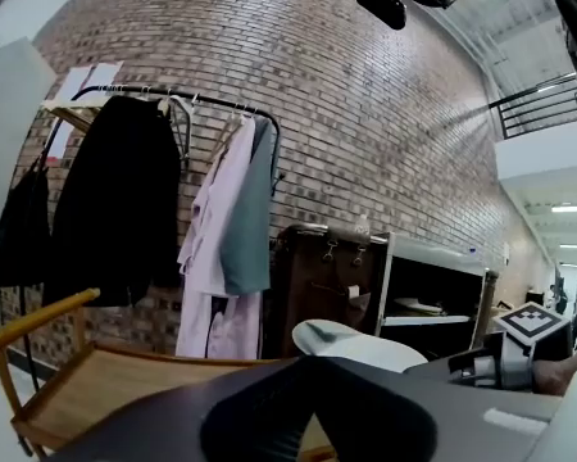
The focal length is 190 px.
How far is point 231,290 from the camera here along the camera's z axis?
458 millimetres

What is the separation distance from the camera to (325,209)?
106.4cm

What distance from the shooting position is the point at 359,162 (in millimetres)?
1160

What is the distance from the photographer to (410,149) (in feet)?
4.314

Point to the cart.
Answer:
(110,388)

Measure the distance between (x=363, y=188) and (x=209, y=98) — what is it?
935 millimetres

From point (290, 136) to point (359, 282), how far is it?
86.2 cm

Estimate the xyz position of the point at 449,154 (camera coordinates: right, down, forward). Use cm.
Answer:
(151.4, -80.9, 148.5)

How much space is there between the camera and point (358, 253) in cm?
58.9

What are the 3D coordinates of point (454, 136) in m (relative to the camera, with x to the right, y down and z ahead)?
(1.688, -1.080, 1.557)

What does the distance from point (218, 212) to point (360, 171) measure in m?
0.971

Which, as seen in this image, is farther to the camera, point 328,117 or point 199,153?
point 328,117

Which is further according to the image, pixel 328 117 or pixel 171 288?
pixel 328 117

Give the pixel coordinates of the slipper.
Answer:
(359,344)

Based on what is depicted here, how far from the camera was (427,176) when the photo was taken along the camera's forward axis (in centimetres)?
134.7

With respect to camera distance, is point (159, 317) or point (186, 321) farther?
point (159, 317)

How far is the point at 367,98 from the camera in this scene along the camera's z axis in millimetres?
1237

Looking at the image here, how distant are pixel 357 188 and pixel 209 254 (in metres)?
0.962

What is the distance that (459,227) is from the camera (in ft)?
4.723
